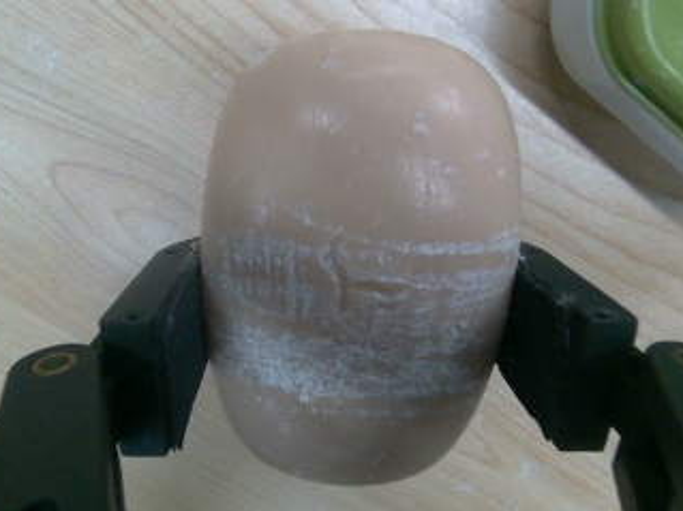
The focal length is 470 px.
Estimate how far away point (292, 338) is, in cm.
7.5
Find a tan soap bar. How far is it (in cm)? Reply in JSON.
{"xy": [360, 240], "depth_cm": 6.8}
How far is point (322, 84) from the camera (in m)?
0.066
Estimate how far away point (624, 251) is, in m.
0.135
